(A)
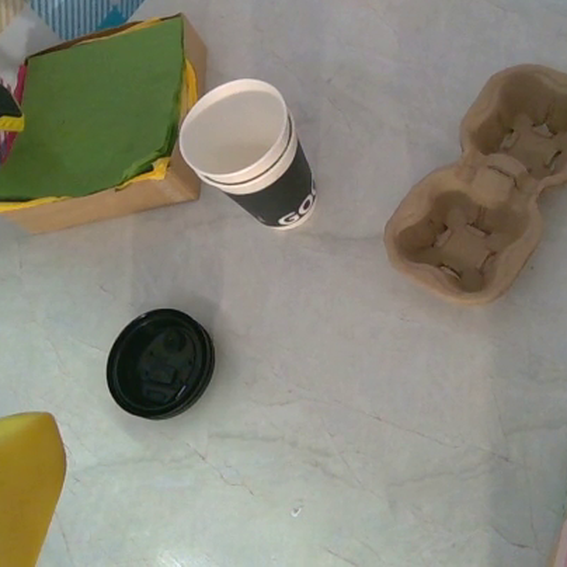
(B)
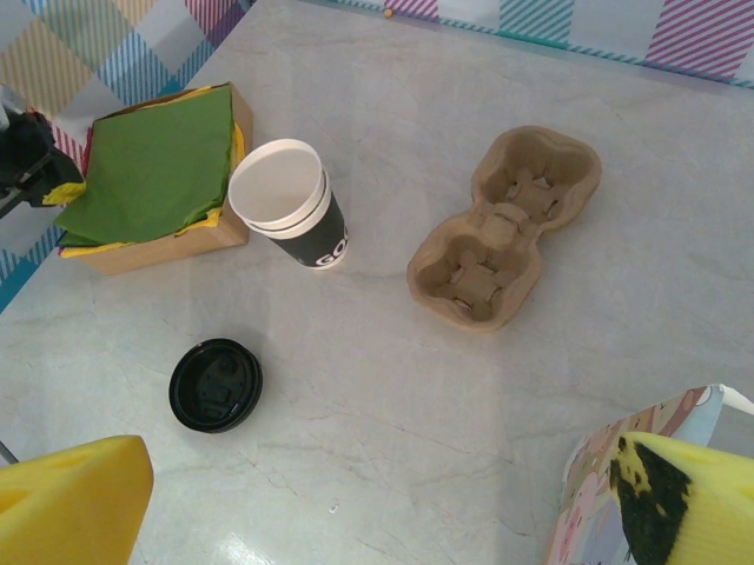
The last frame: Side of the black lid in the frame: left.
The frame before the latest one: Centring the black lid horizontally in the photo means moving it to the right.
